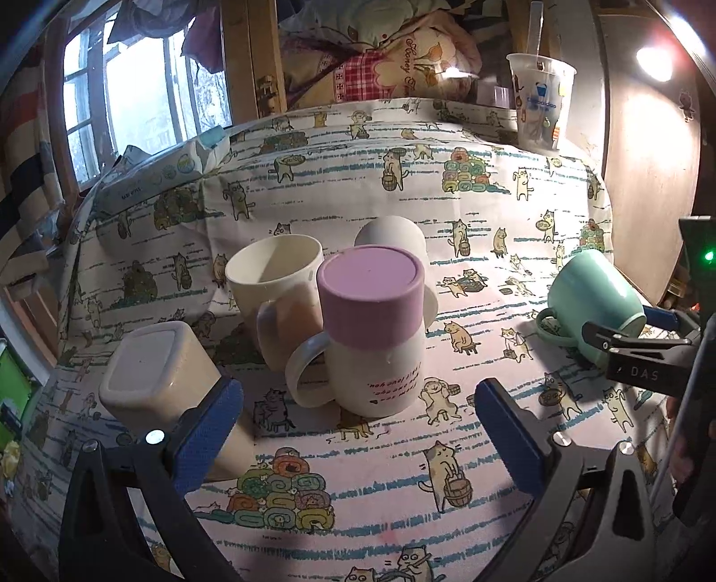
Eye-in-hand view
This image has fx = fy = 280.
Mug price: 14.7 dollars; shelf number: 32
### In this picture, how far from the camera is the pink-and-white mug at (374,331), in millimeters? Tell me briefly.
Somewhere near 150 mm.

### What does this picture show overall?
Several mugs and cups sit on a cloth printed with cartoon cats, with black gripper jaws in the foreground, another gripper holding a green mug at the right, and a window behind.

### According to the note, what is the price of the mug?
14.7 dollars

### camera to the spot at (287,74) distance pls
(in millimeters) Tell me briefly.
Maybe 374 mm.

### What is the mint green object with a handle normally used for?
It is normally used for drinking beverages such as tea or coffee.

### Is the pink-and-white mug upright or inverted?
Inverted

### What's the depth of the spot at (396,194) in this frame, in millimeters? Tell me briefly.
About 323 mm from the camera.

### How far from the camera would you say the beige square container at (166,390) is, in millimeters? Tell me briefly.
Around 102 mm.

